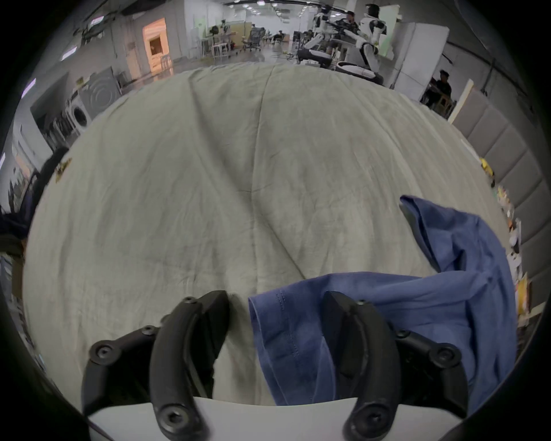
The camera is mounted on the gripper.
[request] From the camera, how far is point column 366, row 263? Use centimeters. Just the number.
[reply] 16.3
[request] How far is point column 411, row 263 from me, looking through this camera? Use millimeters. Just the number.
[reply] 163
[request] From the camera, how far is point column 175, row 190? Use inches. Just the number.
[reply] 7.2
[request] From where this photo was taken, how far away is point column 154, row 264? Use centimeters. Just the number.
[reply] 14.0
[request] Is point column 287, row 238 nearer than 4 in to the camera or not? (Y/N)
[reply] N
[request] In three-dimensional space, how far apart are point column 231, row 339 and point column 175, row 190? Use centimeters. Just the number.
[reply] 18.4
